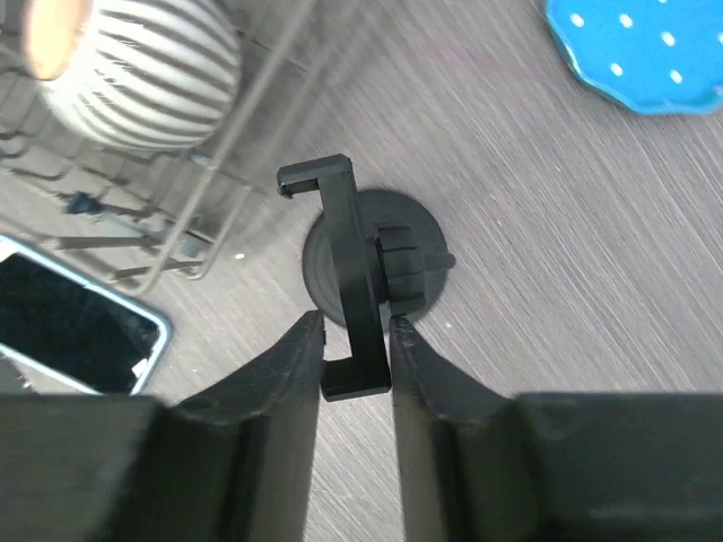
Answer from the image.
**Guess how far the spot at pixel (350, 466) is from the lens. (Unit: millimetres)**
About 360 millimetres

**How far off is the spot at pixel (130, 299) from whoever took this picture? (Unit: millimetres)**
About 334 millimetres

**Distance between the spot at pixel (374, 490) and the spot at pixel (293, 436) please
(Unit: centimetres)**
About 31.5 centimetres

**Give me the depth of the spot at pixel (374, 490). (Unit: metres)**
About 0.363 metres

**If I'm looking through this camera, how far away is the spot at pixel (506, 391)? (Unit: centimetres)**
About 36.3 centimetres

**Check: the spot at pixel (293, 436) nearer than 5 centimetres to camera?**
No

